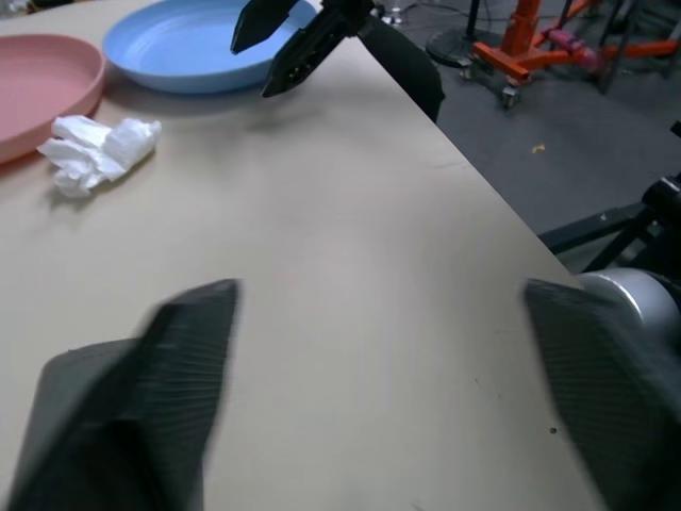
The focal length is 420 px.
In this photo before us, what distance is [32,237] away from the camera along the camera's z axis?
244 mm

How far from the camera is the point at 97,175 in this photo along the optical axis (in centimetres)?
26.7

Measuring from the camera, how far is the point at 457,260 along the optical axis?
22.2 centimetres

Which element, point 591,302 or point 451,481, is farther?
point 451,481

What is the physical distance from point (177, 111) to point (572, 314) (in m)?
0.330

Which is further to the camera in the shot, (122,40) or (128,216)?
(122,40)

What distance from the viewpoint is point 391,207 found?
0.827ft

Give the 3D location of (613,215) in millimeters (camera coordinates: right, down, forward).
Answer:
(604, -94, 921)

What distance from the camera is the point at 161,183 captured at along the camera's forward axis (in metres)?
0.272

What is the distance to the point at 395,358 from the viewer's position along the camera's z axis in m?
0.184

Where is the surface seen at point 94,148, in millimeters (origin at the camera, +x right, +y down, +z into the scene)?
(-161, -72, 274)

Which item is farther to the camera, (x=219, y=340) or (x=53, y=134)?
(x=53, y=134)

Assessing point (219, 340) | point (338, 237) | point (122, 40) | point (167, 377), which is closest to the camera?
point (167, 377)

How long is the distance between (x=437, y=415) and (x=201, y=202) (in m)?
0.182

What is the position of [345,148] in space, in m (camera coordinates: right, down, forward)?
(0.004, -0.076, 0.293)

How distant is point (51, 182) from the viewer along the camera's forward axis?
27.8 cm

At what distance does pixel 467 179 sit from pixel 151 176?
207mm

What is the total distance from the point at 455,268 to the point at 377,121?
149 mm

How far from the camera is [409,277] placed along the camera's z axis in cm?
21.4

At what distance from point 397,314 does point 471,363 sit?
0.040 m

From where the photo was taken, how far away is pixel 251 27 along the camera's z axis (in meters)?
0.304

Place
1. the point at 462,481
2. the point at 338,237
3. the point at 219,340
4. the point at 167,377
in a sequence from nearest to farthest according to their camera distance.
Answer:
the point at 167,377
the point at 219,340
the point at 462,481
the point at 338,237

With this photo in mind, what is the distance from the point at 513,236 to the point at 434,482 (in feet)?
0.460
